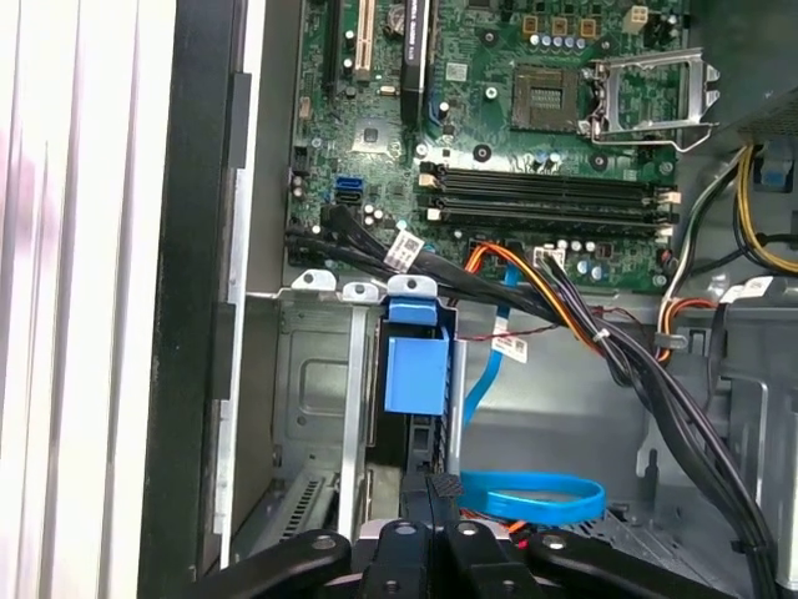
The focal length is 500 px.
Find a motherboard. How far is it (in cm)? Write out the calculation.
Pixel: (450, 117)
Opposite edges: (295, 128), (673, 147)
Size in the image = sqrt((673 - 295)**2 + (147 - 128)**2) = 378 px
Real size ~ 24.1 cm
Distance = focal length * real size / size in the image = 500 * 24.1 / 378 = 31.9 cm
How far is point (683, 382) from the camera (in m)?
0.269
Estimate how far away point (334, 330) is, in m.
0.327
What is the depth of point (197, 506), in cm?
15.6
